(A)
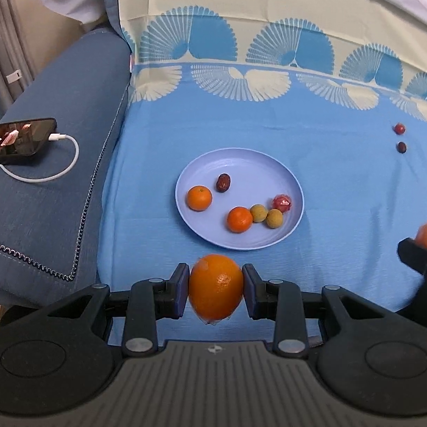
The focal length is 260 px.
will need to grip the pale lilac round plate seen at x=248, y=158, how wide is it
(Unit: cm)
20.4
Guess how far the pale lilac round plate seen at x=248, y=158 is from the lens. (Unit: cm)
46.3
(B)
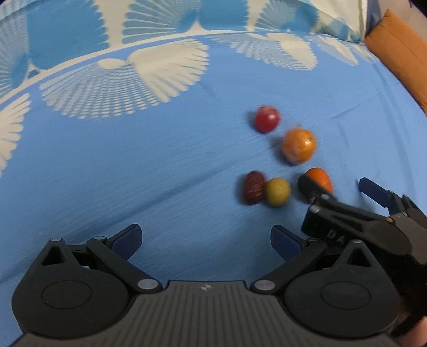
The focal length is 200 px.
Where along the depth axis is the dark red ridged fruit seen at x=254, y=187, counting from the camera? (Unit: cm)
17.8
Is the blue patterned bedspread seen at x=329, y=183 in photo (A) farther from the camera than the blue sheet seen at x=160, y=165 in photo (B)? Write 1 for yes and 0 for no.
1
